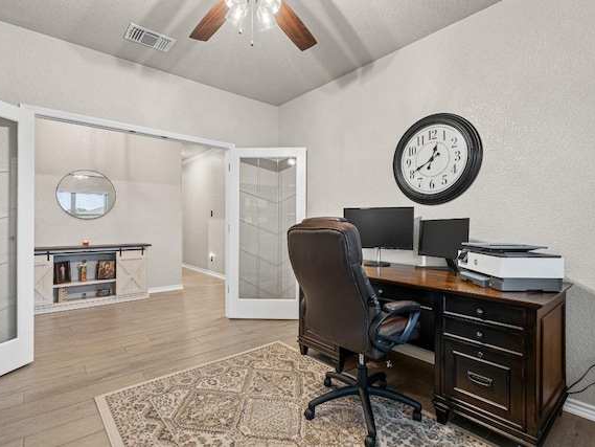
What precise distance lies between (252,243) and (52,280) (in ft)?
8.86

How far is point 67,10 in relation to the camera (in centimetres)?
244

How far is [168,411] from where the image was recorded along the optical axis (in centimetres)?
195

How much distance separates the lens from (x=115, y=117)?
307cm

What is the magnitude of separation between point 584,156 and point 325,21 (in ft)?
6.76

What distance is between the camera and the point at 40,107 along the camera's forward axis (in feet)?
8.85

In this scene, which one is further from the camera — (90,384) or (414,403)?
(90,384)

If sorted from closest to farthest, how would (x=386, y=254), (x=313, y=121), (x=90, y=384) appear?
(x=90, y=384) → (x=386, y=254) → (x=313, y=121)

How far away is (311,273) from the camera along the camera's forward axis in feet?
5.96

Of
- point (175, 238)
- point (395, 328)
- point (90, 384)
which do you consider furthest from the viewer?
point (175, 238)

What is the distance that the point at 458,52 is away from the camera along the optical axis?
2.48 m

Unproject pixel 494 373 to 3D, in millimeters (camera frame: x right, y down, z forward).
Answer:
(1041, 790, 1637)

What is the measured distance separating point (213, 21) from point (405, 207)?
196 cm

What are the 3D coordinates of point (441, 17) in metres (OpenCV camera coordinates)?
(1.14, -1.62, 2.44)

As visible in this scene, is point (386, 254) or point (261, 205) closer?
point (386, 254)

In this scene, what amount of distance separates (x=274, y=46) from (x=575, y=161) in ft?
8.27

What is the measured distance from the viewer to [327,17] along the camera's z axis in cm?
247

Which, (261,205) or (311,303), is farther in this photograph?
(261,205)

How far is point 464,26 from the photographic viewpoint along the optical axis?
8.02 feet

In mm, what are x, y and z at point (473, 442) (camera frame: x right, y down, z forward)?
(951, 1181, 1676)

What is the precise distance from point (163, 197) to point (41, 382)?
3.63 m

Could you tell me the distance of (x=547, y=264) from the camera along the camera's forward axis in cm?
168

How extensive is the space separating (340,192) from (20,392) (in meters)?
3.10
